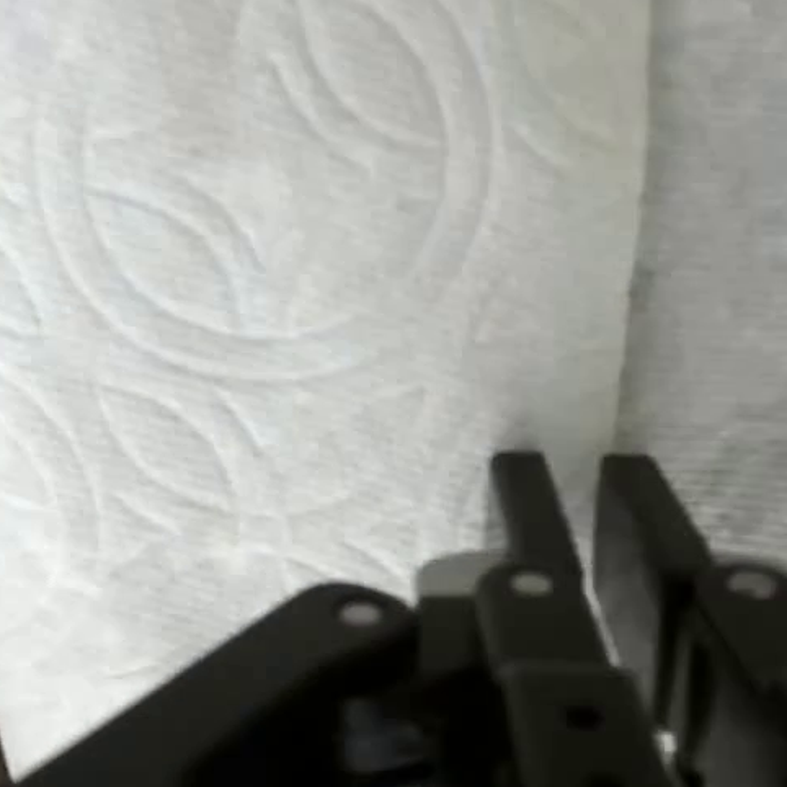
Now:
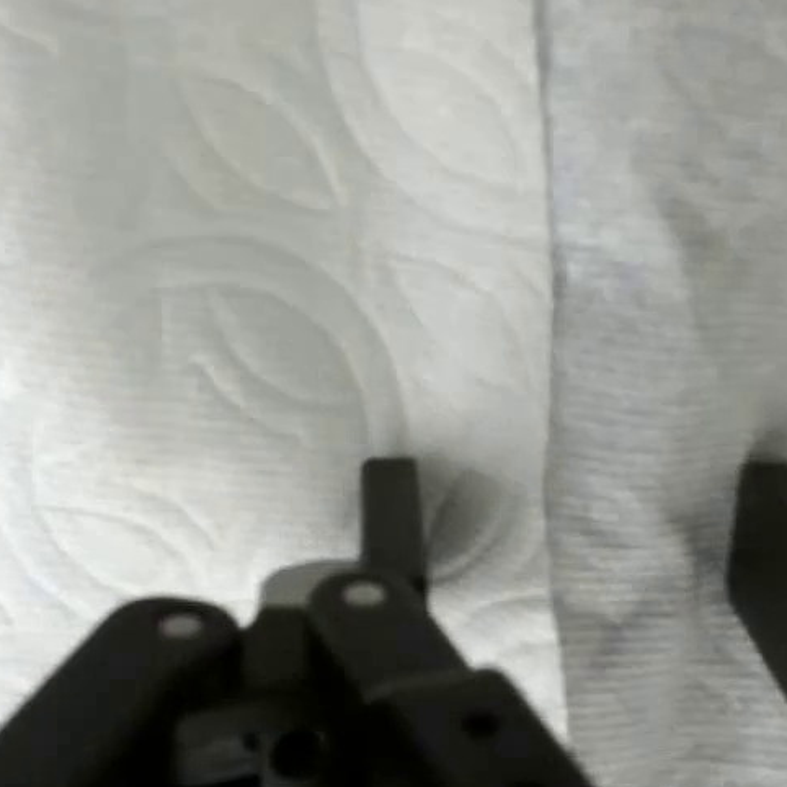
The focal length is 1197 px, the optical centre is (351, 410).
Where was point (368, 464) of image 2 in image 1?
moved
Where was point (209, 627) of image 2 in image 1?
on the gripper
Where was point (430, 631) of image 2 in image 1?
on the gripper
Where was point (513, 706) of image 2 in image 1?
on the gripper
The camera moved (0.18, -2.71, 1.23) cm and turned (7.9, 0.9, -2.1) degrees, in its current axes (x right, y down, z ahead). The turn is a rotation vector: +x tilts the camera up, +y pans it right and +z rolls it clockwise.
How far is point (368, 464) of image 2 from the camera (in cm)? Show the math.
Same point in image 1: it moved, so can't triangulate
Depth ≈ 16.0 cm
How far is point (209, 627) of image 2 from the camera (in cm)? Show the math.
Same point in image 1: it moves with the camera, so can't triangulate
Depth ≈ 11.6 cm
